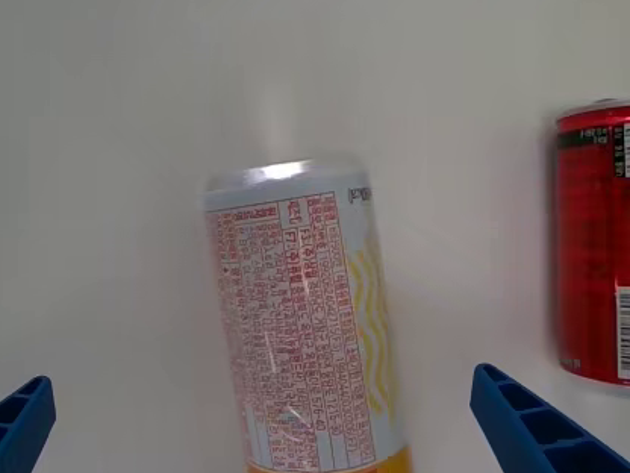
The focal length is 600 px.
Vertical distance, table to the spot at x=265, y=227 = 5 centimetres
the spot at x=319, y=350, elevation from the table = 5 centimetres
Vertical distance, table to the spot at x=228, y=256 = 4 centimetres
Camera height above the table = 21 centimetres
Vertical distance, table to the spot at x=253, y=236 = 5 centimetres
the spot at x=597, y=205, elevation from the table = 3 centimetres
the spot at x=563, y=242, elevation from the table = 2 centimetres
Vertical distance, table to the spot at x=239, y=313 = 4 centimetres
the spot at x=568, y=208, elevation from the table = 2 centimetres
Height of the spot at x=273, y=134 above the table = 0 centimetres
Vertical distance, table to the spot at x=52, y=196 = 0 centimetres
